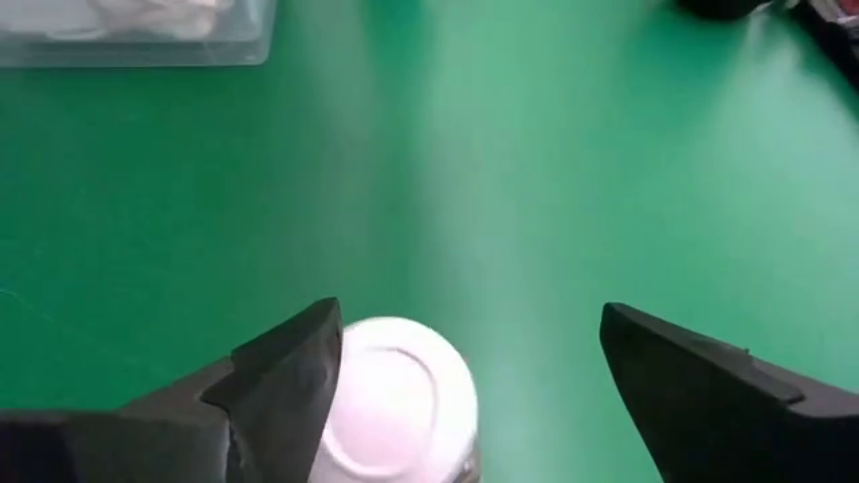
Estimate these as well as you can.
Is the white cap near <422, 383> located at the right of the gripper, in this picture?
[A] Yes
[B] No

[B] No

